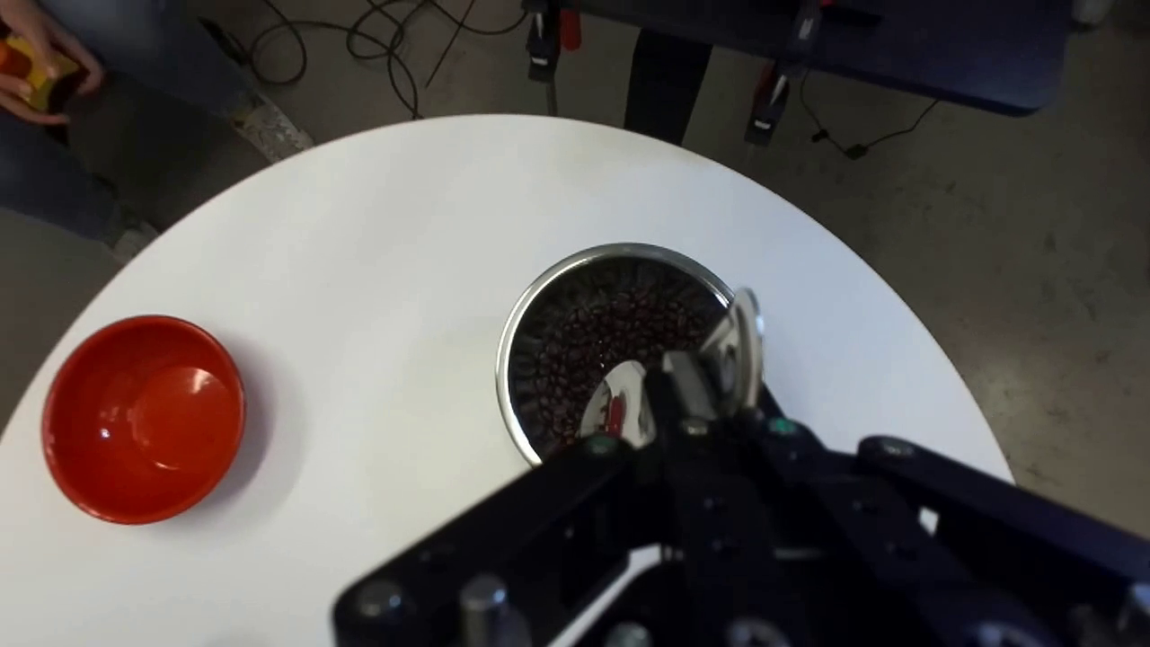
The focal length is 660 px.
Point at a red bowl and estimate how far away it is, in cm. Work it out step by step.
Pixel: (145, 396)
Endpoints: (143, 316), (143, 523)
Size in pixels = 523 - 316 = 207 px
Real size: about 16.2 cm
Depth = focal length * real size / size in pixels = 660 * 16.2 / 207 = 51.7 cm
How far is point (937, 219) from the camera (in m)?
1.341
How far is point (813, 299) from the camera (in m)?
0.575
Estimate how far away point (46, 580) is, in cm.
56.5
